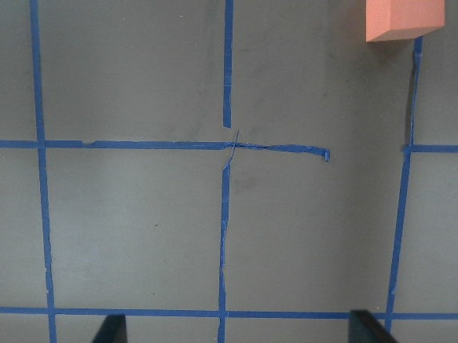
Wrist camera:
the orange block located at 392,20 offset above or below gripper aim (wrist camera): up: 22.0 centimeters
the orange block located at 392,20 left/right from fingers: right: 18.8 centimeters
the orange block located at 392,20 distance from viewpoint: 39.5 centimeters
